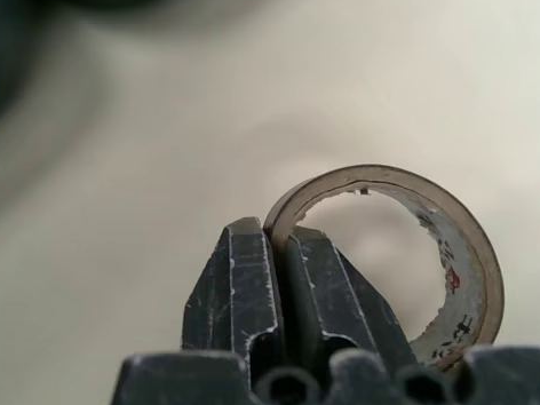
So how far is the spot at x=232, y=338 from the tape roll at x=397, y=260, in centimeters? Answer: 6.3 centimeters
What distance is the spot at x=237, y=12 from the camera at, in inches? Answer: 5.4 inches
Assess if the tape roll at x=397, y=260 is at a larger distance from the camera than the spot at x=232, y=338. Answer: yes
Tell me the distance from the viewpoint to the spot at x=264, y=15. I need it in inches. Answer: 5.5 inches
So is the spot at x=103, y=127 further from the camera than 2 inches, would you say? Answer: yes
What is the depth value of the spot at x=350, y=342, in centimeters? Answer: 6.3 centimeters
